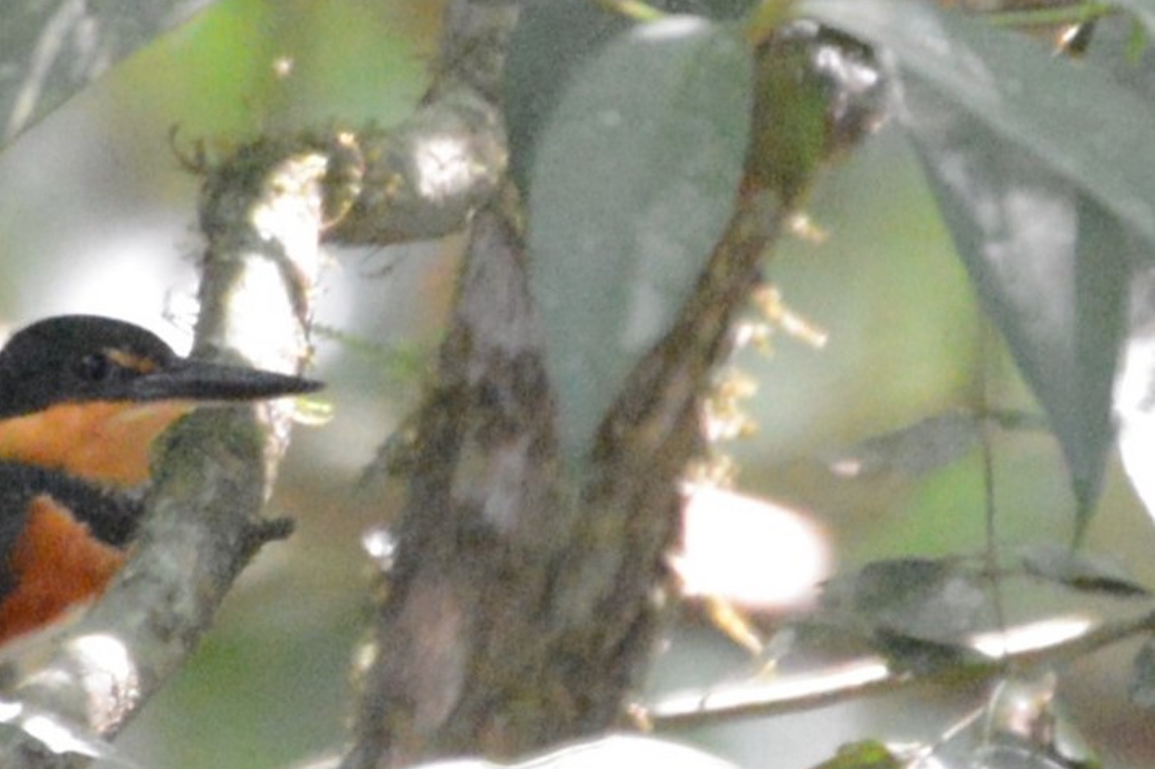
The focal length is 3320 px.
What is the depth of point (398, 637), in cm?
77.8
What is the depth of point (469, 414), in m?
0.77
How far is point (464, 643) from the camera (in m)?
0.77
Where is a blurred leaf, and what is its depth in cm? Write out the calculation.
Pixel: (634, 201)
Edges: (564, 445), (688, 18)
Apparent span = sqrt((688 - 564)**2 + (445 - 18)**2) = 445 px
Actual span ~ 6.0 cm
Distance from the camera = focal length * actual span / apparent span = 3320 * 6.0 / 445 = 44.8 cm
